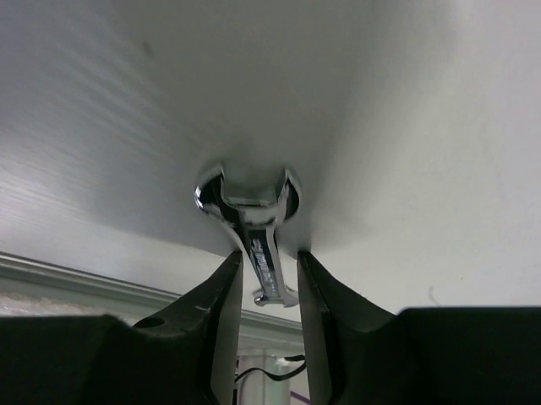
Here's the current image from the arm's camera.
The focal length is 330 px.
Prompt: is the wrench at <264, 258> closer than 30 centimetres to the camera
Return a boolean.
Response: true

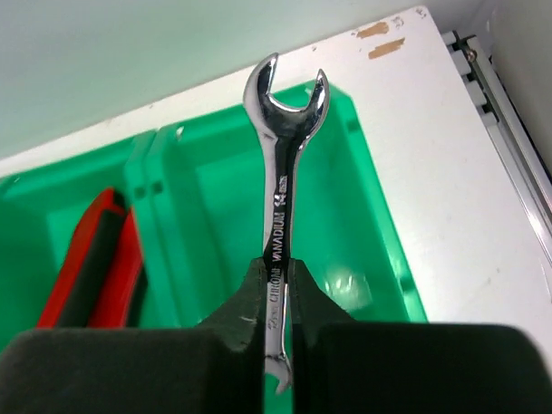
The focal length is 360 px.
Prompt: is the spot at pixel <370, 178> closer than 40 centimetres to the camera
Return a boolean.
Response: true

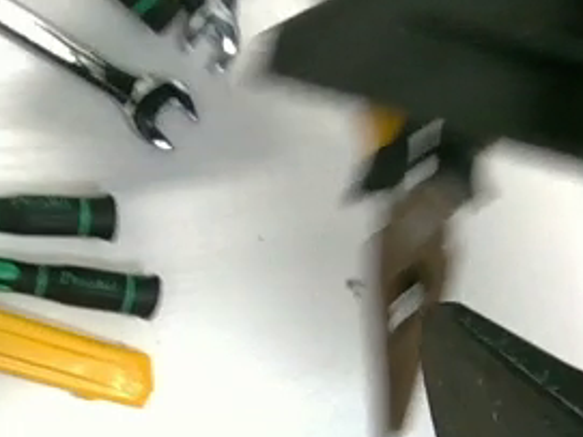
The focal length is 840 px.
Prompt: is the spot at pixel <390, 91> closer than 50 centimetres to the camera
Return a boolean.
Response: true

